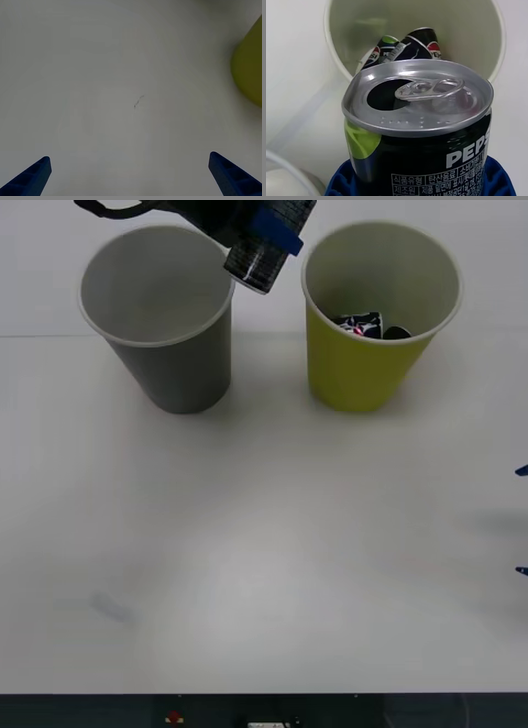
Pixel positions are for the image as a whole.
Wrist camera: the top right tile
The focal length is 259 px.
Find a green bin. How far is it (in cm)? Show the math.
Pixel: (486, 5)
Opposite edges: (326, 14), (499, 15)
Size in pixels = sqrt((499 - 326)^2 + (15 - 14)^2) = 173 px
Real size: about 19.6 cm
Distance = focal length * real size / size in pixels = 259 * 19.6 / 173 = 29.3 cm
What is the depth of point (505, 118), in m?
0.526
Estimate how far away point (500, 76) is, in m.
0.552
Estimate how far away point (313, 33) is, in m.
0.488
